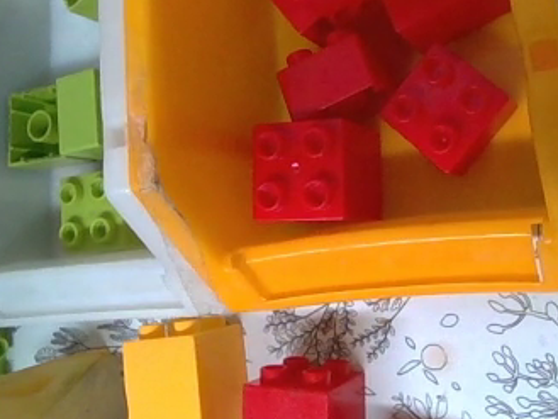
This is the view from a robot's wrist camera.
### Which side, left or right, should the arm veer to deliberately nudge the orange-yellow lego at column 187, row 365?
left

### Suppose the picture is mirrored top-to-bottom. Is the tall red block at column 304, row 413 then to the left or right of the orange-yellow lego at column 187, row 365?
right

